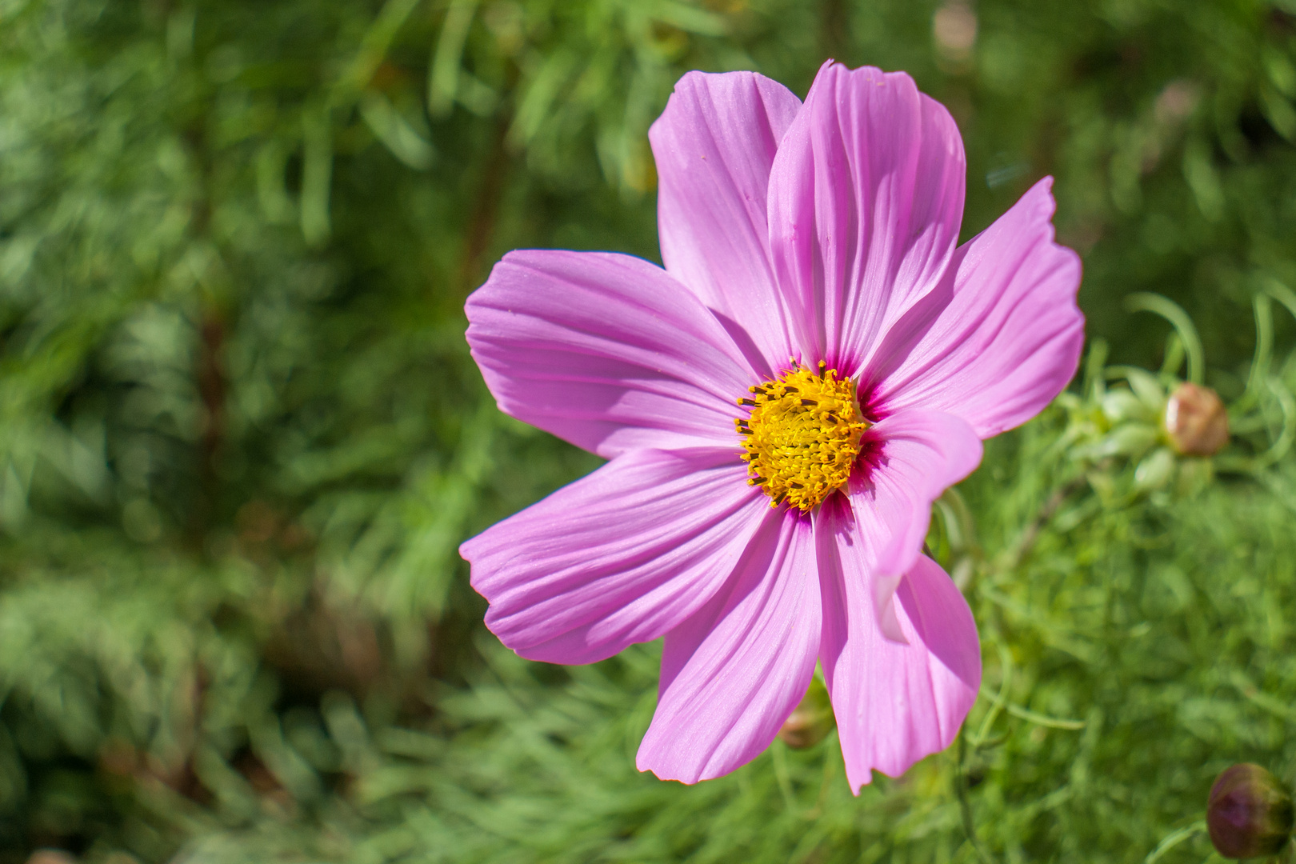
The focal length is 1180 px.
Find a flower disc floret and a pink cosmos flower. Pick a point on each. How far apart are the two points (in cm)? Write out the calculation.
Flower disc floret: pixel (801, 435), depth ~ 13.1 cm
Pink cosmos flower: pixel (777, 420), depth ~ 13.2 cm
Offset in the image plane ~ 0.3 cm
Depth offset = 13.2 - 13.1 = 0.1 cm
Total distance = sqrt(offset in the image plane**2 + depth offset**2) = sqrt(0.3**2 + 0.1**2) = 0.3 cm
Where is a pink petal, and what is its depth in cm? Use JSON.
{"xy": [863, 209], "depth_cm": 12.4}
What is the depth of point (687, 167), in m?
0.130
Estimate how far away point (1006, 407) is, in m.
0.107
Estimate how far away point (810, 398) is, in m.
0.131
